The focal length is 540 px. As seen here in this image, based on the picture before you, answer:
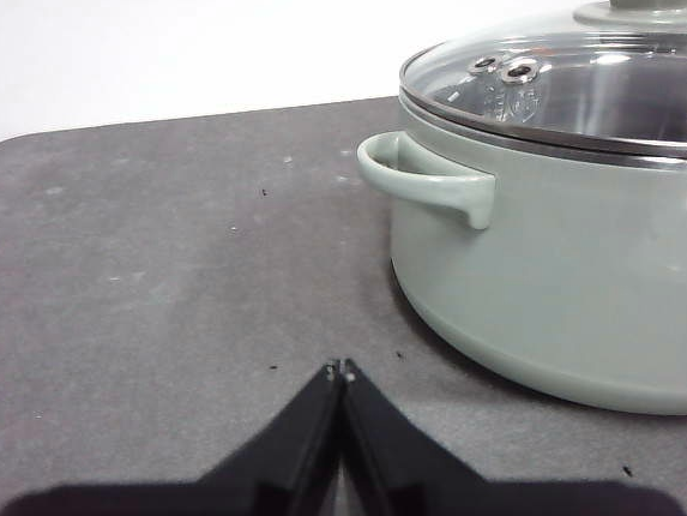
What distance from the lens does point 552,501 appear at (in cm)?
5.4

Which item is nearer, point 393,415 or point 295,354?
point 393,415

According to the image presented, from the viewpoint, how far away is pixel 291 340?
326mm

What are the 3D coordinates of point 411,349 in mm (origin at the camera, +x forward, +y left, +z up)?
(312, -39, -53)

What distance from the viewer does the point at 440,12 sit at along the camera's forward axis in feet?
2.424

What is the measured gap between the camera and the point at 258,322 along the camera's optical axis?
343 mm

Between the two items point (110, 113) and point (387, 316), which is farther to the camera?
point (110, 113)

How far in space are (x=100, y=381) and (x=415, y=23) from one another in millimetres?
627

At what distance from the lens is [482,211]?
9.18 inches

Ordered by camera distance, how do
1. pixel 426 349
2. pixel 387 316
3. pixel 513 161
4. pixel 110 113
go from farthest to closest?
pixel 110 113 → pixel 387 316 → pixel 426 349 → pixel 513 161

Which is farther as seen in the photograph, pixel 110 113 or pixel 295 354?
pixel 110 113

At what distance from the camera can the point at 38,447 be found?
0.877 feet

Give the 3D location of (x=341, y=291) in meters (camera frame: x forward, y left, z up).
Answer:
(0.366, 0.002, -0.022)

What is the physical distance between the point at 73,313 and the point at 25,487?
13.7 centimetres

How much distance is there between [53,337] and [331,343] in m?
0.176

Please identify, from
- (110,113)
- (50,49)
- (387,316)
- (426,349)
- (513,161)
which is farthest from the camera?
(110,113)

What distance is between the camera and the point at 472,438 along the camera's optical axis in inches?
10.12

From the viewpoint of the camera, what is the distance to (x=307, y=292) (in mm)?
367

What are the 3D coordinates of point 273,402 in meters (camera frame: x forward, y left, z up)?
(0.283, 0.036, -0.076)

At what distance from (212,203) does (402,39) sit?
1.335 feet

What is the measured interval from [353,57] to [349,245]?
428 millimetres

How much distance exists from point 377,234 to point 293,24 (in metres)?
0.417

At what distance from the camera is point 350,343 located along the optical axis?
31.9cm
